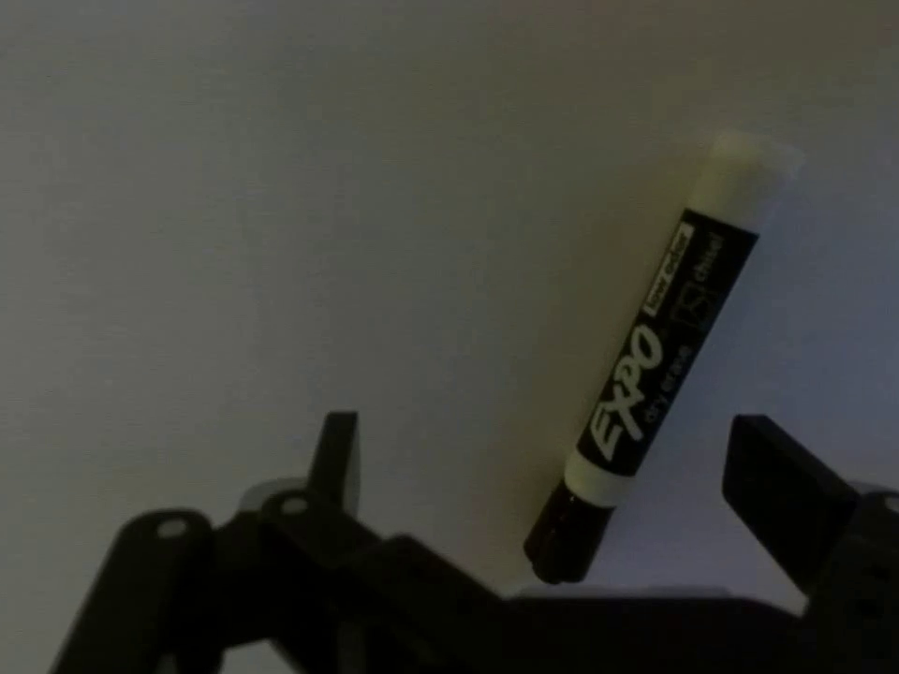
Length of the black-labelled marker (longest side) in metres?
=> Around 0.122 meters, longest side.
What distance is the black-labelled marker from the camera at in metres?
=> Looks like 0.153 meters.
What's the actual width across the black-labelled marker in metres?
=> The black-labelled marker: about 0.016 meters.
